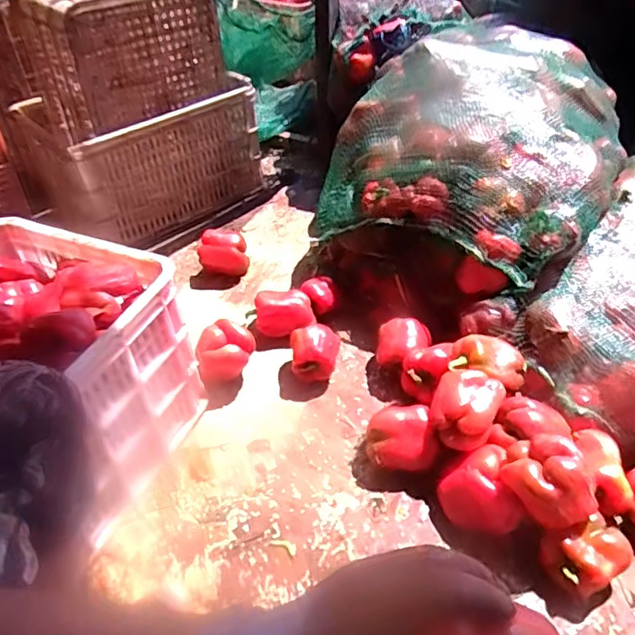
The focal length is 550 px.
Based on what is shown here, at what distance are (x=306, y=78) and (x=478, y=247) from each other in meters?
1.402

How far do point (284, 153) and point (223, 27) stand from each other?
43.3 cm

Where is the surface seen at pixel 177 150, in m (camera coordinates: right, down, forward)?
(-0.352, -0.418, 1.353)

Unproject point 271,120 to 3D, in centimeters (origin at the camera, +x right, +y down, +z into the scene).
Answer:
(-15.2, -64.9, 177.7)

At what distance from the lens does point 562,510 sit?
68.7cm

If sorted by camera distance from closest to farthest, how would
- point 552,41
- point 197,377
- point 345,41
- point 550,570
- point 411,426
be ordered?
1. point 550,570
2. point 411,426
3. point 197,377
4. point 552,41
5. point 345,41

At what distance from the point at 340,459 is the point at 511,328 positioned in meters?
0.358

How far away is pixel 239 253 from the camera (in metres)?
1.204

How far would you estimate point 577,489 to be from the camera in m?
0.668

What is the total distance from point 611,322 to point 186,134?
1.025 meters

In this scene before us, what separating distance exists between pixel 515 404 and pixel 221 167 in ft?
3.262

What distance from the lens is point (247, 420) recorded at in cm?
93.5

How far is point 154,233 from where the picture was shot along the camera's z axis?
4.696ft

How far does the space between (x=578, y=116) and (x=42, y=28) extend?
113.4 centimetres

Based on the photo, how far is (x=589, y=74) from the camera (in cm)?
111.1

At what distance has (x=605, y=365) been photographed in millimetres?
847

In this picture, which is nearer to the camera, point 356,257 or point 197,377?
point 197,377

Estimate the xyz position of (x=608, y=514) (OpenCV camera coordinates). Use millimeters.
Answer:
(396, 268, 760)

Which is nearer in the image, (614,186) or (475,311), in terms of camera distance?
(475,311)

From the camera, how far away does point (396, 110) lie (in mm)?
1084

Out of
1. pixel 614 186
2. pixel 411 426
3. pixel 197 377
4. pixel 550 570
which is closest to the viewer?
pixel 550 570

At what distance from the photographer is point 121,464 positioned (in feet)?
2.556

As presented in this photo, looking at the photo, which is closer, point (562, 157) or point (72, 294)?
point (72, 294)
